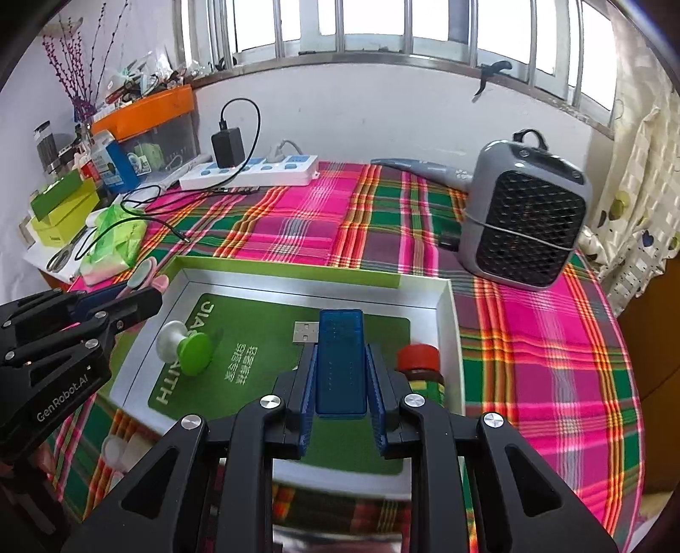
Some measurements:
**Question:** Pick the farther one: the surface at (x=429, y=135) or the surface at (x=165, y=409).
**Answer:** surface at (x=429, y=135)

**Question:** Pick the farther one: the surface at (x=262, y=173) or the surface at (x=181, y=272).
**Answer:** surface at (x=262, y=173)

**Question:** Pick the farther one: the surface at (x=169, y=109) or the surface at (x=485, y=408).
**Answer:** surface at (x=169, y=109)

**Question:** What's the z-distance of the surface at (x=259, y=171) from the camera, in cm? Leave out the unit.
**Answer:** 36.6

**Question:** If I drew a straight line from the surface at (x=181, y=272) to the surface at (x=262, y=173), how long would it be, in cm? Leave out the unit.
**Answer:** 21.6

